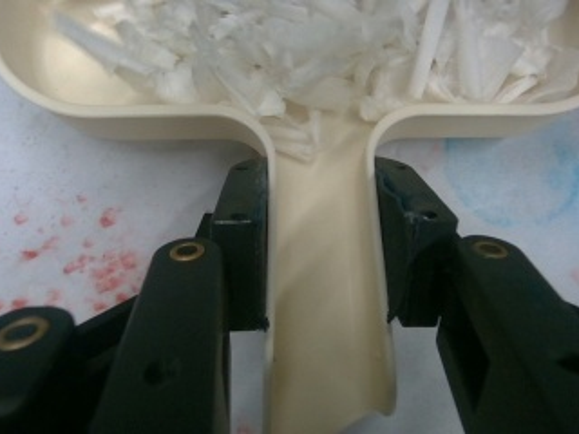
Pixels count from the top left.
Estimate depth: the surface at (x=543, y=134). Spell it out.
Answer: Thirteen centimetres.
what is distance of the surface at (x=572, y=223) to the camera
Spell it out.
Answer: Twelve centimetres.
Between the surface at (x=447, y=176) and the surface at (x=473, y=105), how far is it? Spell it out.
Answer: Three centimetres.
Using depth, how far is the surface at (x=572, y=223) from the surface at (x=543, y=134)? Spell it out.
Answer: Three centimetres.
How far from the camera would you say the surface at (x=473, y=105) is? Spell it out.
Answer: Nine centimetres.
